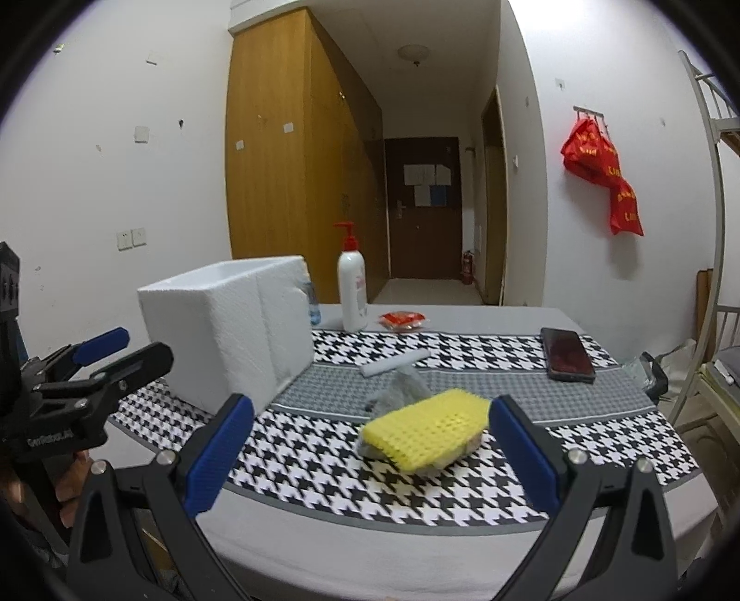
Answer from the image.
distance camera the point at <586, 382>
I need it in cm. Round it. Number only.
30

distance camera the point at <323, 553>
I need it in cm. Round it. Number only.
15

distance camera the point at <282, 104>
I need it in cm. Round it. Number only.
129

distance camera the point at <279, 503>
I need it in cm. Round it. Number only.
19

